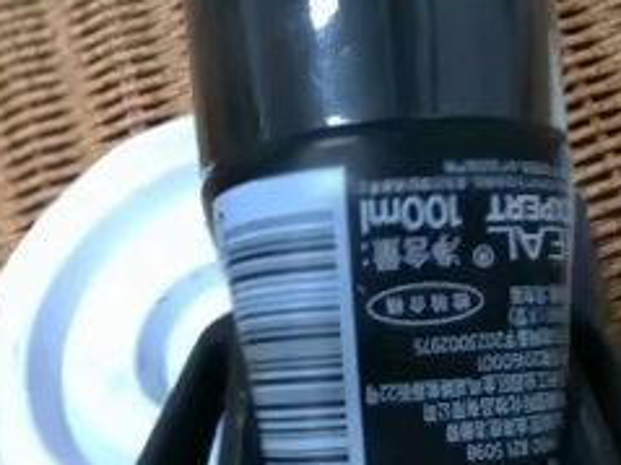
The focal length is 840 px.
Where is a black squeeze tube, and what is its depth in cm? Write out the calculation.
Pixel: (388, 196)
Edges: (249, 369), (567, 334)
Apparent size = sqrt((567 - 249)^2 + (369 - 334)^2) = 320 px
Actual size ≈ 3.6 cm
Distance = focal length * actual size / apparent size = 840 * 3.6 / 320 = 9.4 cm
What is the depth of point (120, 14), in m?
0.241
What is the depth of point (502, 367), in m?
0.090
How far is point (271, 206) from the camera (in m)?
0.091
